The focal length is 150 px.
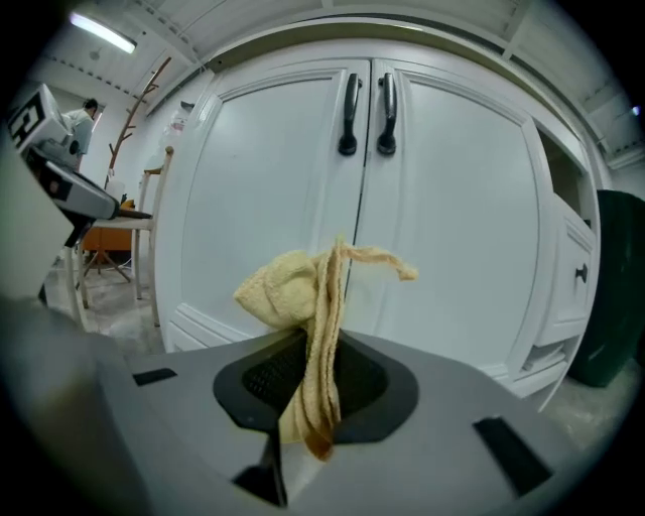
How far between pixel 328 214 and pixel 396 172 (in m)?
0.078

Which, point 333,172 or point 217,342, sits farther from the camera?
point 217,342

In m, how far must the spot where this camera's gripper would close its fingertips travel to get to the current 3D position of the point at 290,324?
0.018

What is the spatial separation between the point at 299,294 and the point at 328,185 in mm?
105

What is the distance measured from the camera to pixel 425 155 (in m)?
0.118

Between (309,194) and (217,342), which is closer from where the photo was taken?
(309,194)

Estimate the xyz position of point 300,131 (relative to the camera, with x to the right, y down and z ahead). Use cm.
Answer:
(-2.4, -14.2, 14.5)

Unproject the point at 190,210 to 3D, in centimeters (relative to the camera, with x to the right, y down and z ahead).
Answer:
(-19.7, -6.9, 18.2)

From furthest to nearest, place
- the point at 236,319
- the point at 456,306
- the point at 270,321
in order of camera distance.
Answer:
the point at 236,319
the point at 456,306
the point at 270,321

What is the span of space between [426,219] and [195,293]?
31.0cm

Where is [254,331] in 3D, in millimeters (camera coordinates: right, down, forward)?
(-82, 92, 165)

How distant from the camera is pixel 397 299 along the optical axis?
13.1 centimetres

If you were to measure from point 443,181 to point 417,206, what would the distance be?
0.041 metres

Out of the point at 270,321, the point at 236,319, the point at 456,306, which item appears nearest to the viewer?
the point at 270,321

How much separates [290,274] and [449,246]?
0.475 feet

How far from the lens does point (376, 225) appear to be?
0.133m

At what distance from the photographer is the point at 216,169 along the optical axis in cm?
17.0

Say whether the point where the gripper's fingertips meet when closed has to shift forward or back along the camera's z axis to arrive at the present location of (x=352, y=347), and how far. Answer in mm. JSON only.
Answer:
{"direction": "back", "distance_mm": 29}

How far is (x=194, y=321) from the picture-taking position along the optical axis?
0.606ft

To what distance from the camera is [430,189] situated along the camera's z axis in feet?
0.394

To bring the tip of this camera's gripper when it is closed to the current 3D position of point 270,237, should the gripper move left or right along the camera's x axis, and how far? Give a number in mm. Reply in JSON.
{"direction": "left", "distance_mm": 48}

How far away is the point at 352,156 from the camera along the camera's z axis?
133mm

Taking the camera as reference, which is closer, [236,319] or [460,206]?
[460,206]

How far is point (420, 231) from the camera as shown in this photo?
0.408ft

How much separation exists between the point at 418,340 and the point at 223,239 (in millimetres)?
249

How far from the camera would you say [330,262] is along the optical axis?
9.8cm

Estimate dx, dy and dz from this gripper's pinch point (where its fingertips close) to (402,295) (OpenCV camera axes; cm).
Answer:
(8.2, -1.5, 2.4)
